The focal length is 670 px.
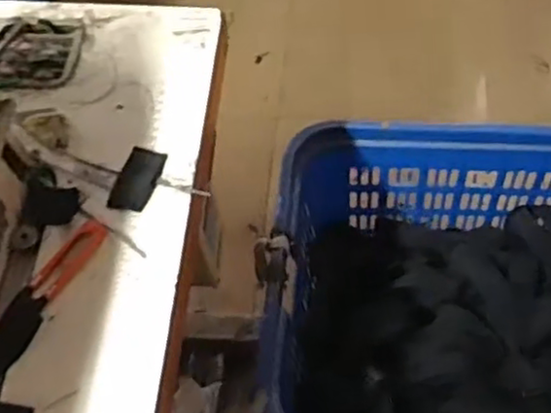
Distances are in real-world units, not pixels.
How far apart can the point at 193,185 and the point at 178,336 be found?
5.09 inches

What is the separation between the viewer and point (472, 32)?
1553 mm

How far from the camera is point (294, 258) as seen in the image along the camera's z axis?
0.842m

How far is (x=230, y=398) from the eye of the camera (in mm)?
1162

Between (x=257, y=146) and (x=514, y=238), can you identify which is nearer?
(x=514, y=238)

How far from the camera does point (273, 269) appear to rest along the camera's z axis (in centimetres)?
79.8

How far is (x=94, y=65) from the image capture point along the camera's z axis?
0.650m

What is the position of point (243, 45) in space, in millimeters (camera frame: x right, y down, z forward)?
(-70, -380, 1641)

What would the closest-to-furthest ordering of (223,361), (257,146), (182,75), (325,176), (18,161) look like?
(18,161), (182,75), (325,176), (223,361), (257,146)

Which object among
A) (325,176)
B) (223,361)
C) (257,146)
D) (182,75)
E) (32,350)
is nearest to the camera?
(32,350)

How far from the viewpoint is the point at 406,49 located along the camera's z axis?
60.44 inches

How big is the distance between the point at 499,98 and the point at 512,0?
0.261 m

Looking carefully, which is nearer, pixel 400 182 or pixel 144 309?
pixel 144 309

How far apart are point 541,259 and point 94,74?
62.9cm

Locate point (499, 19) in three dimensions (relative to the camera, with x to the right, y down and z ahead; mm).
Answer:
(532, -444, 1557)

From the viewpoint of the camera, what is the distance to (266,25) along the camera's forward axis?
1.647m

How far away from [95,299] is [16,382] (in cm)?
7.6

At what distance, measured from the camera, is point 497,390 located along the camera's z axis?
0.833 m

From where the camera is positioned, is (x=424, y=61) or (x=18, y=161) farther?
(x=424, y=61)

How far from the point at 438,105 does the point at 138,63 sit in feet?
3.198

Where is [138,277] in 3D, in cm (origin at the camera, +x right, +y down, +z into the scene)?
(-10.2, 5.5, 53.4)

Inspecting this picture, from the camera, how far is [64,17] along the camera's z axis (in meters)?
0.681

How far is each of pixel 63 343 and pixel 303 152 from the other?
0.439 m
